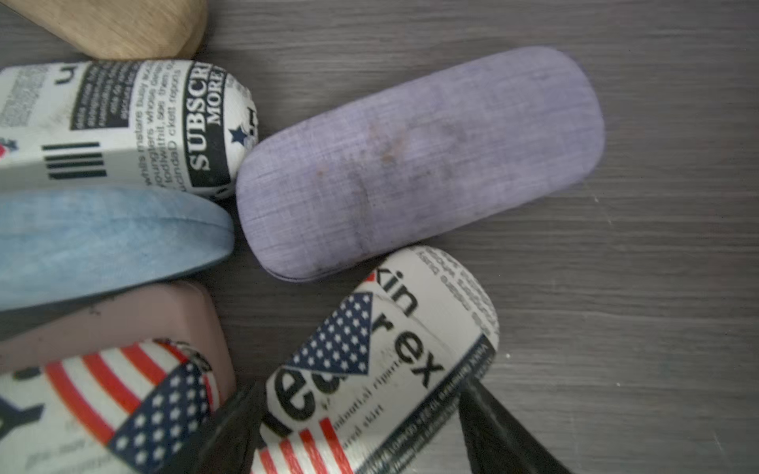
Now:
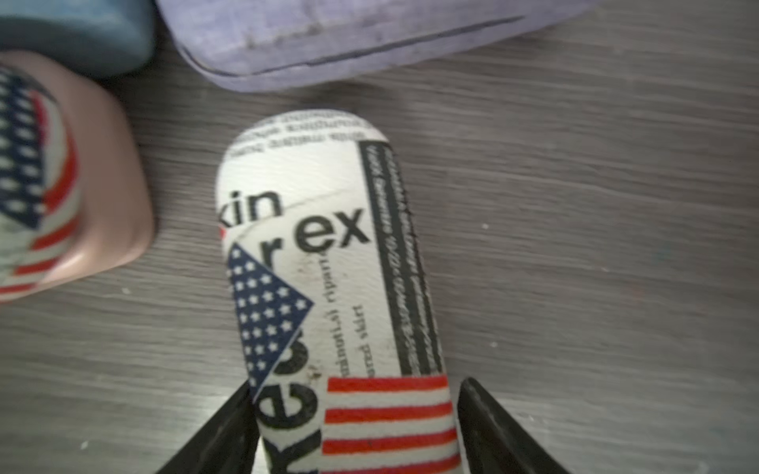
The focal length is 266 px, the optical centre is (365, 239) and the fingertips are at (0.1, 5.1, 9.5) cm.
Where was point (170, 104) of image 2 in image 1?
[243, 282]
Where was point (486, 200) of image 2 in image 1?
[505, 333]
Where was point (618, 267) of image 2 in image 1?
[630, 381]
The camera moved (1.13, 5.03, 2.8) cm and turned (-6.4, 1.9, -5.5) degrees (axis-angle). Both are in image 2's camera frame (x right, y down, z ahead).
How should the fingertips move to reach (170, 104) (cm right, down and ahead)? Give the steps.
Same point in image 1: (243, 282)
Lens distortion: small, but non-square pixels can throw off triangulation
Depth by eye ~ 10.8 cm
Right of the camera ~ -7.9 cm
Down from the camera ~ -5.1 cm
From the fingertips = (right, down, depth) - fingertips = (-7.9, -5.1, 10.8) - (0.1, 5.1, 9.5) = (-8.0, -10.2, 1.3) cm
Between the fingers? no
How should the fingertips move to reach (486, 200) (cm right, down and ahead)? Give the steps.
Same point in image 1: (505, 333)
Lens distortion: small
Without the rotation = (505, 333) rotated by (6.4, -1.9, 5.5) degrees = (482, 311)
Disparity in y = 311 - 200 = 111 px
Pixels from centre = 311 - 239 = 72 px
Depth = (focal length * move down - pixels from centre * move ahead) / disparity = (266 * 5.03 - 72 * 2.8) / 111 = (1337.98 - 201.6) / 111 = 1136.38 / 111 = 10.2 cm
Right of the camera = (x - centre x) * depth / focal length = (486 - 365) * 10.2 / 266 = 4.6 cm
Down from the camera = (y - centre y) * depth / focal length = (200 - 239) * 10.2 / 266 = -1.5 cm
From the fingertips = (right, down, depth) - fingertips = (4.6, -1.5, 10.2) - (0.1, 5.1, 9.5) = (4.5, -6.6, 0.7) cm
Between the fingers? no
